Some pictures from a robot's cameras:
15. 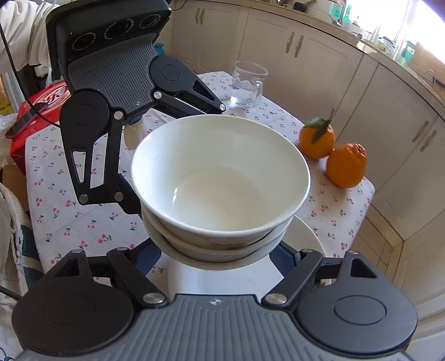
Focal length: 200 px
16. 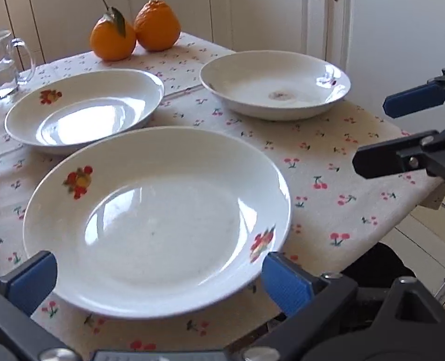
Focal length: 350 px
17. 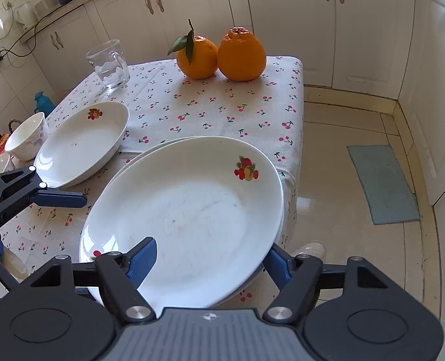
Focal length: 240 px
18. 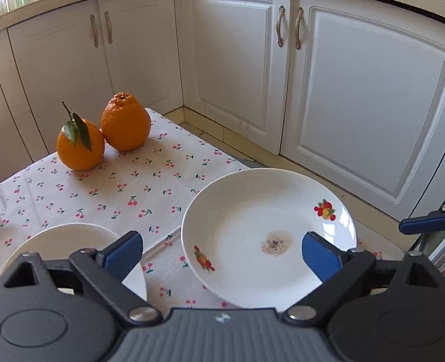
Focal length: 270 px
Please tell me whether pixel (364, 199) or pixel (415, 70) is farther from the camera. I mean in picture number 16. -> pixel (415, 70)
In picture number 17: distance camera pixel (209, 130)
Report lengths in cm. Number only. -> 31.1
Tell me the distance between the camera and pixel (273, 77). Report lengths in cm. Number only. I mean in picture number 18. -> 90.4
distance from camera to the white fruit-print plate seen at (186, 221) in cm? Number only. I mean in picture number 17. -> 18.8
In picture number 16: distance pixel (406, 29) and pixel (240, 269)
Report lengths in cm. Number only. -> 87.6
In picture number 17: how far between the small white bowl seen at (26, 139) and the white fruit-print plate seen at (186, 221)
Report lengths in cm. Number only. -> 35.8
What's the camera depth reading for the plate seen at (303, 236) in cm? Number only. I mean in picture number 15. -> 21.9
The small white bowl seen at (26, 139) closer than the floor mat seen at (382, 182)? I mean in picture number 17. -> yes
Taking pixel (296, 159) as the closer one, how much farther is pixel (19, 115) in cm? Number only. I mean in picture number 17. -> 101.6
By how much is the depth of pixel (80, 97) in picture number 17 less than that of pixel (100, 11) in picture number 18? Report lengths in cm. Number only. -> 35.8
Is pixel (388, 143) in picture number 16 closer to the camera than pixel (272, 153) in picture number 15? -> no
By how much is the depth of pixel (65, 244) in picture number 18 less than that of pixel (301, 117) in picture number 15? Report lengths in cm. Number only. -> 84.3
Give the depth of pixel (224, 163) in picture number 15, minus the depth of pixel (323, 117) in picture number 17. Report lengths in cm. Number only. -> -93.0
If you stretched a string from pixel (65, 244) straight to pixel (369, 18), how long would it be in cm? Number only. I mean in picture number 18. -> 82.2
